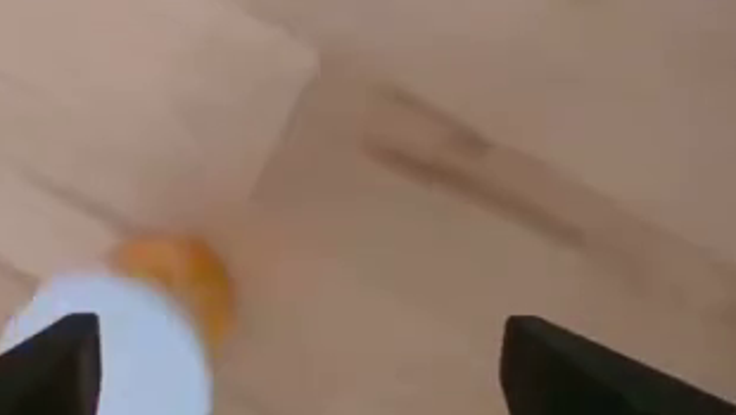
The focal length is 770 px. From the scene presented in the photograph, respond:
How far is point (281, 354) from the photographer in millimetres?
224

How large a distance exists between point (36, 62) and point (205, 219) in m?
0.07

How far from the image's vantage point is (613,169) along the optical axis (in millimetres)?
218

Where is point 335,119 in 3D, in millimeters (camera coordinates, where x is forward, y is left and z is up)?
(212, 10, 24)

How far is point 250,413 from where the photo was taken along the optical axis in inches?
8.95

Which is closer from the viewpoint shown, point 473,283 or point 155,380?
point 155,380

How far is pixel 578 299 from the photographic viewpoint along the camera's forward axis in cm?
22.5

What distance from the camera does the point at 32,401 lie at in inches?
2.90

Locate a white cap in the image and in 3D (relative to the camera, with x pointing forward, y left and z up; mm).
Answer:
(129, 385), at (156, 50, -37)

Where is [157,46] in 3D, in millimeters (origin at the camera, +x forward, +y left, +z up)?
(206, 58, 44)

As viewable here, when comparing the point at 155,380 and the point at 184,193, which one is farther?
the point at 184,193

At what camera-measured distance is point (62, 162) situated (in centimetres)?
21.1

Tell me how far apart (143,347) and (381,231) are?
0.272ft

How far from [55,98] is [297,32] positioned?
71 millimetres

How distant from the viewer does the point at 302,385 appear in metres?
0.23

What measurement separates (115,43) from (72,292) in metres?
0.08

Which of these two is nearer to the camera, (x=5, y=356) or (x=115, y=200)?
(x=5, y=356)

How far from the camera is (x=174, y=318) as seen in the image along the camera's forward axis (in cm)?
15.6
